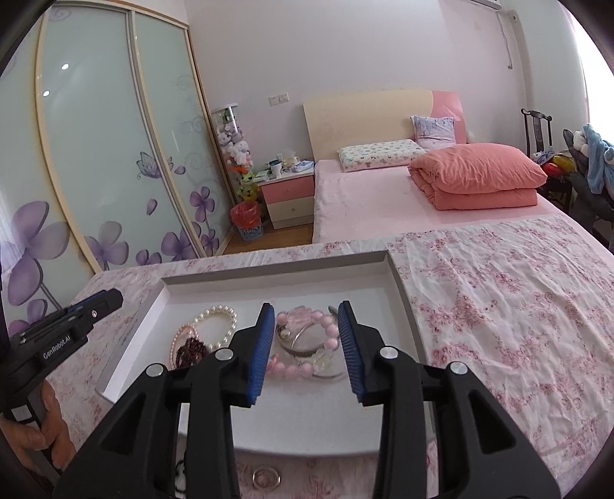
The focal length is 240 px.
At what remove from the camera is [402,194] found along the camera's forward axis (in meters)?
1.161

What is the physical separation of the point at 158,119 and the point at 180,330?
5.236ft

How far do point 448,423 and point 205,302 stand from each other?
30.6 cm

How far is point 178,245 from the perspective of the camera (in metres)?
1.424

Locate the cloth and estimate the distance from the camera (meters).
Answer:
(499,307), 0.184 meters

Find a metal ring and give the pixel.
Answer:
(265,479)

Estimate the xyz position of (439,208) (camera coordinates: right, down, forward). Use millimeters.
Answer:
(614, -189, 966)

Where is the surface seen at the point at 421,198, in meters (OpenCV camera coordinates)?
(0.583, -0.256, 1.091)

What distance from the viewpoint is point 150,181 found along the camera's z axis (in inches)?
46.52

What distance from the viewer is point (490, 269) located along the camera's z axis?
0.758ft

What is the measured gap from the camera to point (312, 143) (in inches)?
74.81

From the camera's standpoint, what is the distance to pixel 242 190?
203.4cm

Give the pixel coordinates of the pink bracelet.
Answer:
(302, 318)

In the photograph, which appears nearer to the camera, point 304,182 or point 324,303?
point 324,303

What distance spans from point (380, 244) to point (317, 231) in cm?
72.6

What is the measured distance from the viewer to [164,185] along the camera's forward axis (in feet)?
4.313

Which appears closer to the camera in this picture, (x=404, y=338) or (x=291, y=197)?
(x=404, y=338)

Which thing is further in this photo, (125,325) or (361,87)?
(361,87)

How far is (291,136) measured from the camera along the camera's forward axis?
1962 mm

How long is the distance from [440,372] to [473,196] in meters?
1.090
